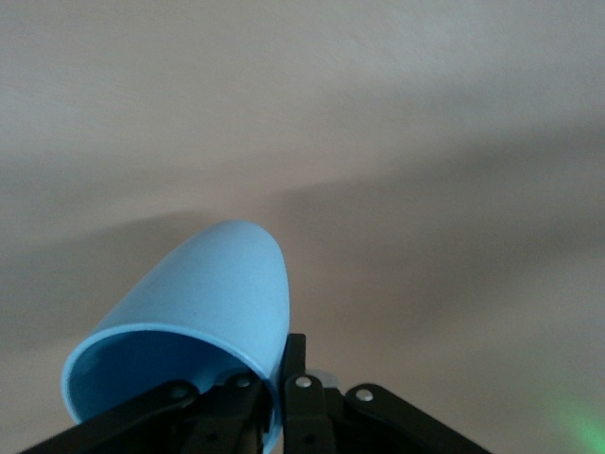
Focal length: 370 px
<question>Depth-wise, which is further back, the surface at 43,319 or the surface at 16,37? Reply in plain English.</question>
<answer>The surface at 43,319 is the farther one.</answer>
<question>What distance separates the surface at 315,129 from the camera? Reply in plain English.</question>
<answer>Maybe 11.2 in.</answer>
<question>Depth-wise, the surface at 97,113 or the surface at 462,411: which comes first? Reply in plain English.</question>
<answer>The surface at 97,113 sits closer.</answer>
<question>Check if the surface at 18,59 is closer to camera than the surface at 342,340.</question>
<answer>yes</answer>
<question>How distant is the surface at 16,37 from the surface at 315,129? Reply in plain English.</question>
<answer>~8.0 in</answer>
